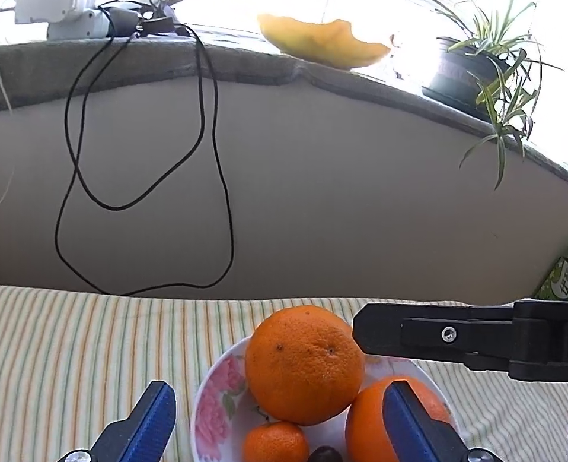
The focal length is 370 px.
- closest to lens, point (274, 49) or point (248, 354): Point (248, 354).
- closest to lens, point (245, 125) or point (280, 361): Point (280, 361).
- closest to lens, point (101, 78) or point (196, 135): Point (101, 78).
